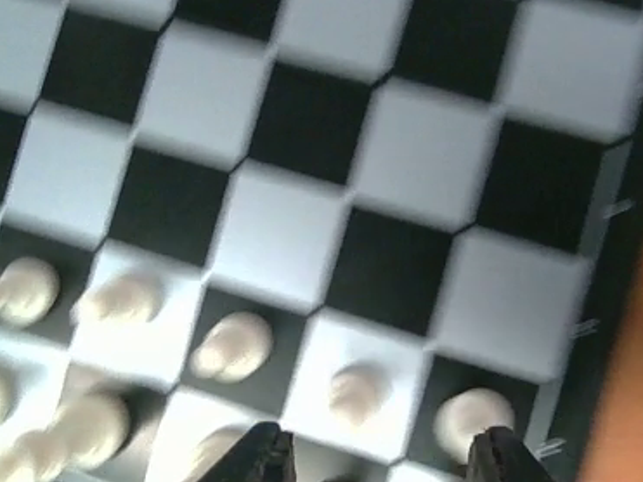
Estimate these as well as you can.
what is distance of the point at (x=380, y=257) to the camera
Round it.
7 in
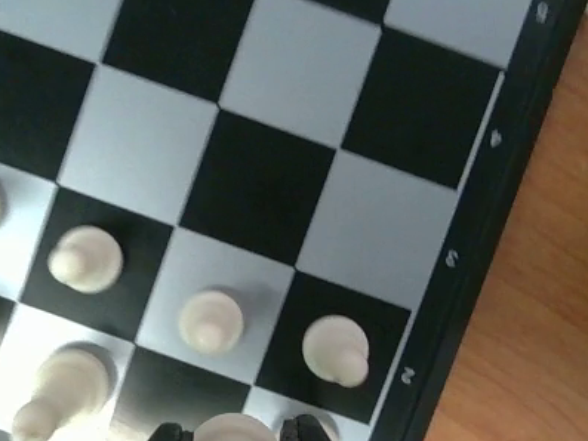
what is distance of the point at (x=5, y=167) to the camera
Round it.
5 in
